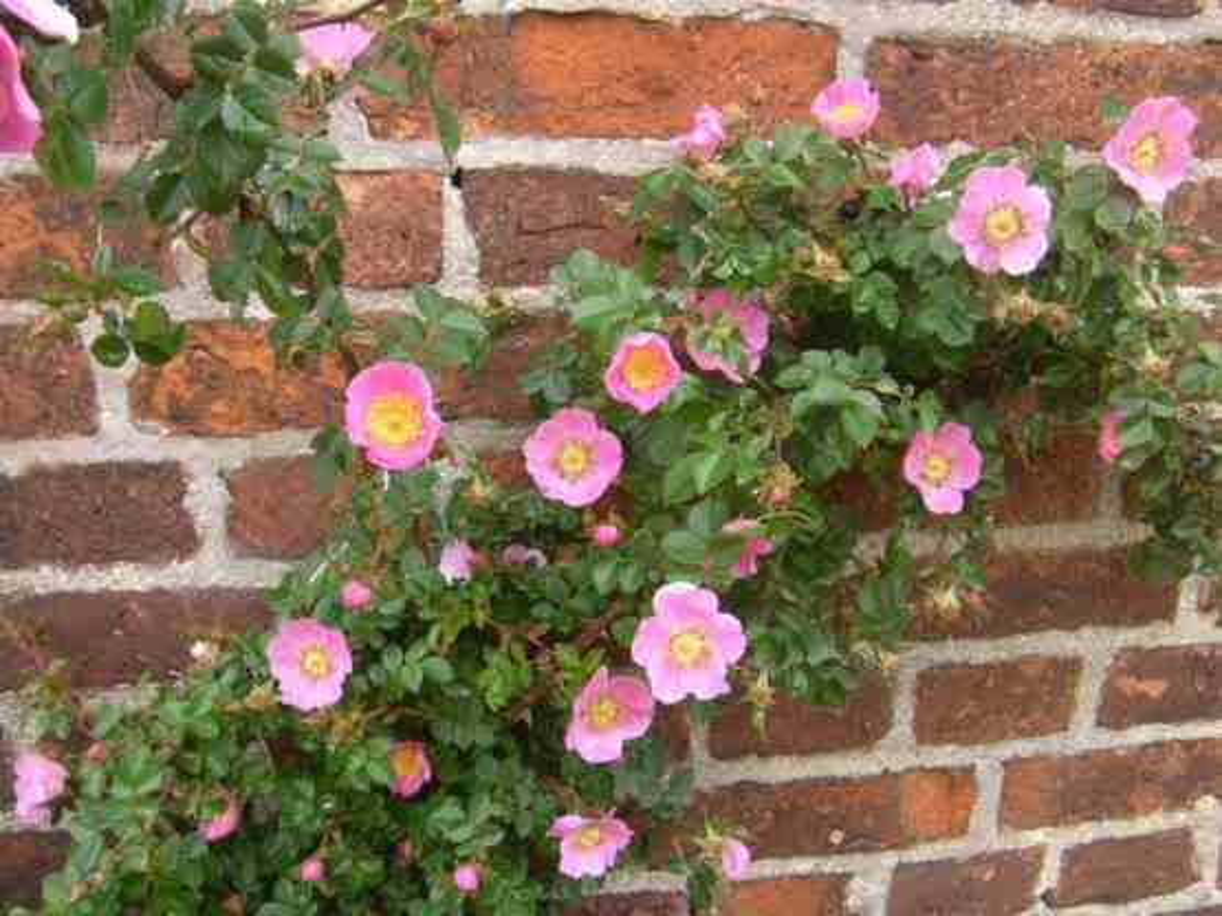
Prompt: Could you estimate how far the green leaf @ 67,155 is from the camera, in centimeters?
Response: I'd estimate 70.8 centimeters.

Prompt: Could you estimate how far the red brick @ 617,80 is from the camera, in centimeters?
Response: I'd estimate 95.1 centimeters.

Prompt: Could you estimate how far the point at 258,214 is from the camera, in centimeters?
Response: I'd estimate 82.5 centimeters.

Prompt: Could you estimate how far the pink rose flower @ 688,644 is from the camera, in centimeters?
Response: I'd estimate 91.6 centimeters.

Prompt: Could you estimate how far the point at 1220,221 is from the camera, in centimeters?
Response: I'd estimate 102.7 centimeters.

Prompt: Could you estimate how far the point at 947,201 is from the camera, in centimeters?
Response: I'd estimate 91.3 centimeters.

